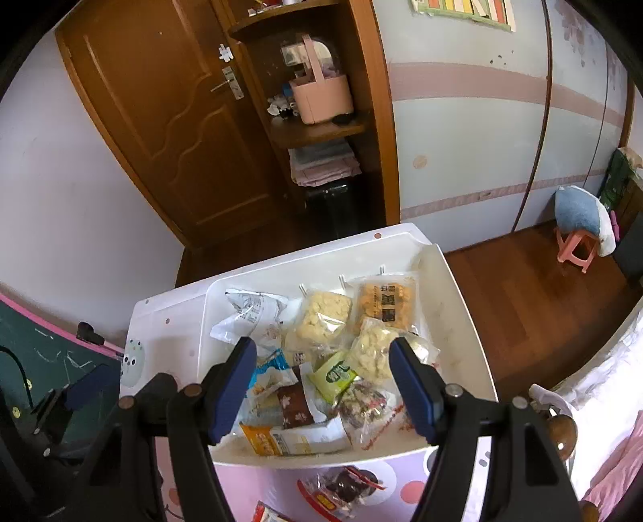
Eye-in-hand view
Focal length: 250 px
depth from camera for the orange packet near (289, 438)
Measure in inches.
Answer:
~9.2 inches
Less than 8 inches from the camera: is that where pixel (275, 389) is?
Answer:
nope
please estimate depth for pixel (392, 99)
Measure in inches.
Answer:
~20.4 inches
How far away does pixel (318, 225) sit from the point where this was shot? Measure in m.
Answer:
~1.174 meters
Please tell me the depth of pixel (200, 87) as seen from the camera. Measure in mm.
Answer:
~814 millimeters
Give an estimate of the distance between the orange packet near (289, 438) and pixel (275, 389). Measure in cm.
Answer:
~6.3 centimeters
